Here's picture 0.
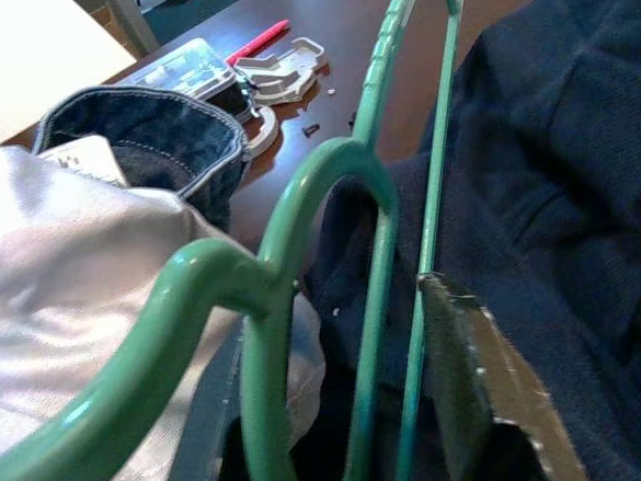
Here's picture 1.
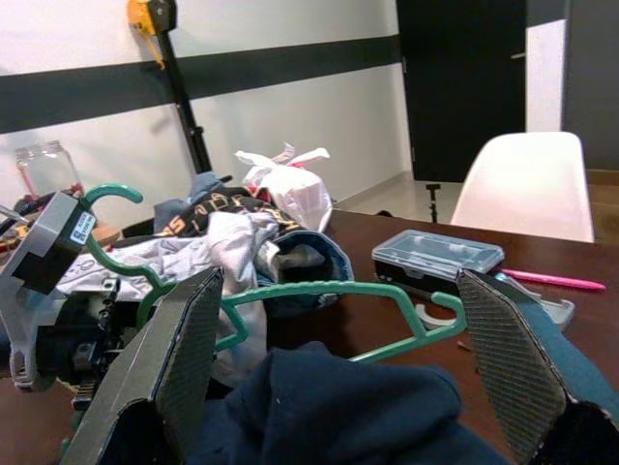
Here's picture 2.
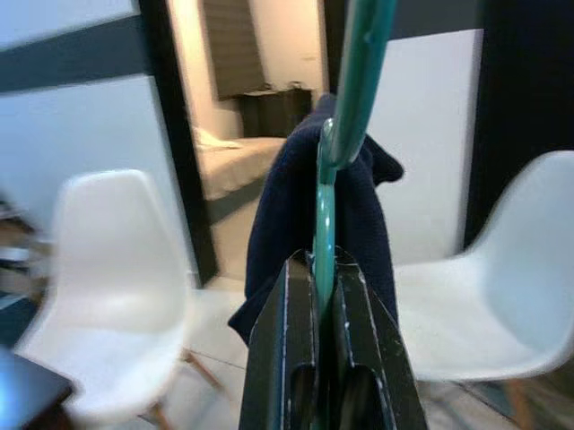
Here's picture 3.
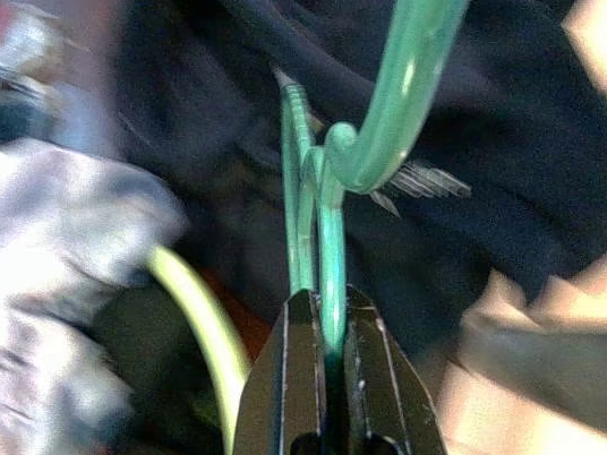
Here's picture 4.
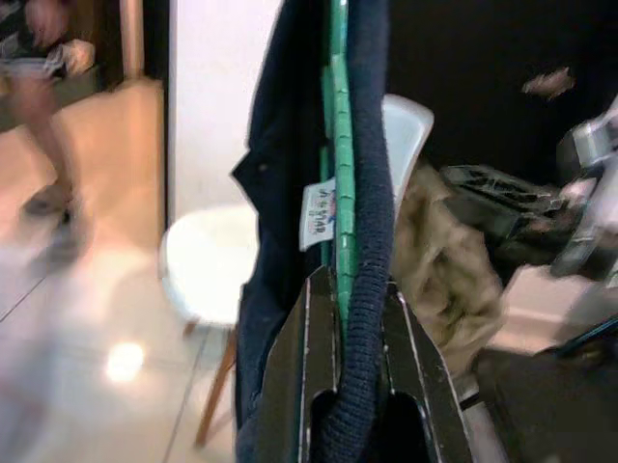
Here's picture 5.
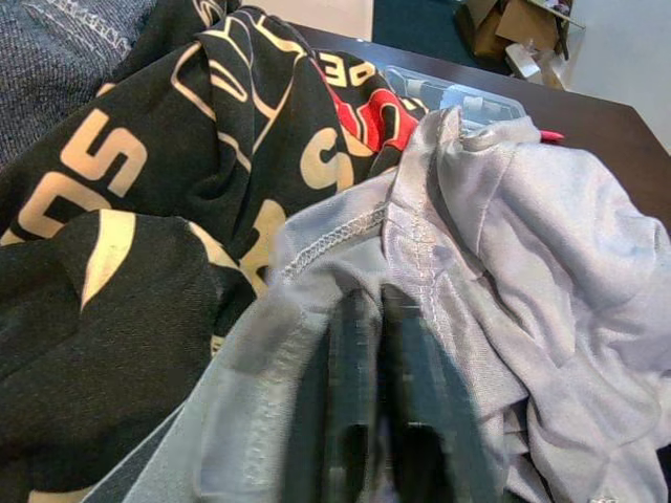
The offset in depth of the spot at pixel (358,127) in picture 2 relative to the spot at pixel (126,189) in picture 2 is -0.891 m.
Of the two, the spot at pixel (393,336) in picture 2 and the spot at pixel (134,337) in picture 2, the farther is the spot at pixel (134,337) in picture 2.
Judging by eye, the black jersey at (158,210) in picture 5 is 0.136 m from the camera.
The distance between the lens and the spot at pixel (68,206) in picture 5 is 0.126 m.
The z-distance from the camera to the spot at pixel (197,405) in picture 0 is 0.072 m.
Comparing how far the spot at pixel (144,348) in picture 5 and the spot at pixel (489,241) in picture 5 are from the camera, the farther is the spot at pixel (489,241) in picture 5.
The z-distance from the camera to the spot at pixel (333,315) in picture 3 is 0.085 m.
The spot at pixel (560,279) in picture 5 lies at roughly 0.134 m from the camera.
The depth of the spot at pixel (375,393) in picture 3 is 0.070 m.
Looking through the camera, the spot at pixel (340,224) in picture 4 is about 0.087 m away.
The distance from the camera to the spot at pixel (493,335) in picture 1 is 0.091 m.
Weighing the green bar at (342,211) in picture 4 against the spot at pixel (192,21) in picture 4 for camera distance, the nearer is the green bar at (342,211) in picture 4.
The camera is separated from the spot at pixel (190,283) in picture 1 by 0.097 m.
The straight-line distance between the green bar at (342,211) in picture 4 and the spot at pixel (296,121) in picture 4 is 0.095 m.
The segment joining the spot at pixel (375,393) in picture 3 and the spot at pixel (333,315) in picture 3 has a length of 0.019 m.
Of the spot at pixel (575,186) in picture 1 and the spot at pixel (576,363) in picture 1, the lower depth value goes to the spot at pixel (576,363) in picture 1.
